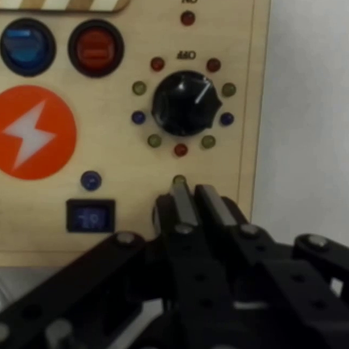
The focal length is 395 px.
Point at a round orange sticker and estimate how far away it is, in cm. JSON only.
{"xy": [29, 132], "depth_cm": 16.5}
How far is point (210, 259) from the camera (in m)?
0.11
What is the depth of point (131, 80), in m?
0.16
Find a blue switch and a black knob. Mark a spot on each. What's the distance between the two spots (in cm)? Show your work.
Blue switch: at (91, 215), depth ≈ 17.1 cm
Black knob: at (186, 102), depth ≈ 15.2 cm
Gap across the image ≈ 5.9 cm
Depth gap = 17.1 − 15.2 = 1.9 cm
Distance = √(gap across the image² + depth gap²) = √(5.9² + 1.9²) = 6.2 cm
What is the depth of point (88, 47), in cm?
15.8
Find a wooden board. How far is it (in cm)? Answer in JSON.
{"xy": [108, 142], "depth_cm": 16.6}
